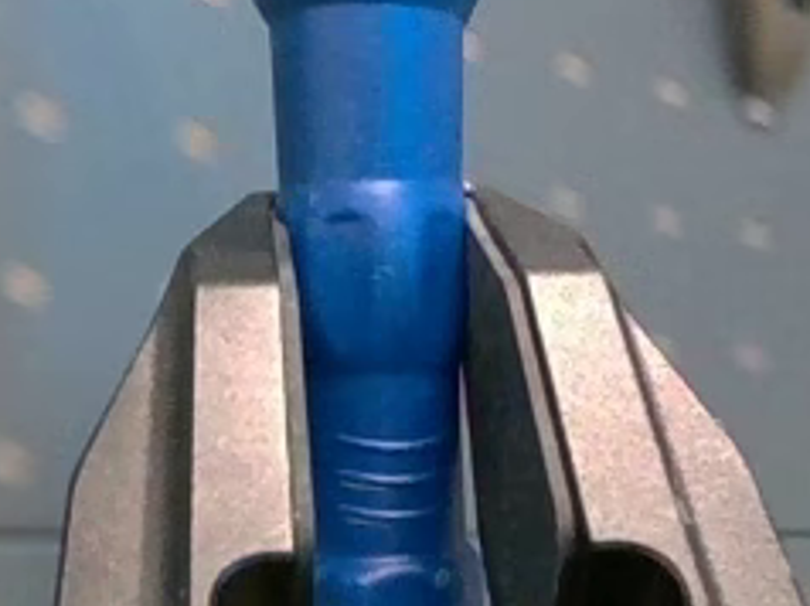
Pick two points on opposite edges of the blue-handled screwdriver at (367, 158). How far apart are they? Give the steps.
Real span ≈ 1.6 cm
Endpoints: (277, 158), (461, 158)
Span in the image = 461 − 277 = 184 px
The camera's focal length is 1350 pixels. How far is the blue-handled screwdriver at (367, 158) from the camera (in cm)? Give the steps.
Depth = focal length × real span / span in the image = 1350 × 1.6 / 184 = 11.7 cm
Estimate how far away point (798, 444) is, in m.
0.26
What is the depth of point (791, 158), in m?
0.26
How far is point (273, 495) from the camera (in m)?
0.09
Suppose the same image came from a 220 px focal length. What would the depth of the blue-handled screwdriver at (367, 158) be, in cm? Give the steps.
Depth = focal length × real span / span in the image = 220 × 1.6 / 184 = 1.9 cm
